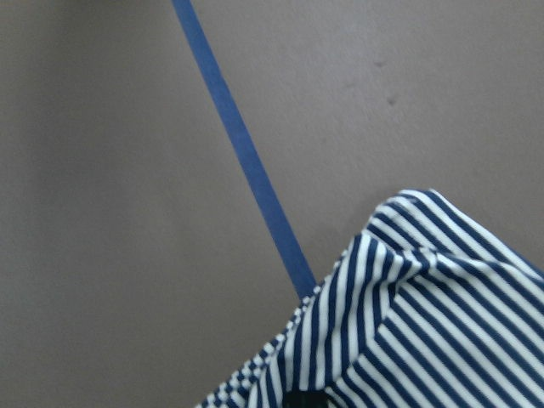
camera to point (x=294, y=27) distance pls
8.4in
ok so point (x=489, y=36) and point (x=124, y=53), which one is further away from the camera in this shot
Point (x=124, y=53)
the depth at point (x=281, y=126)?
7.8in
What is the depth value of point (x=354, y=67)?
7.9in
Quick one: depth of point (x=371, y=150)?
7.4in
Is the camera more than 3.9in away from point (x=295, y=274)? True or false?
True
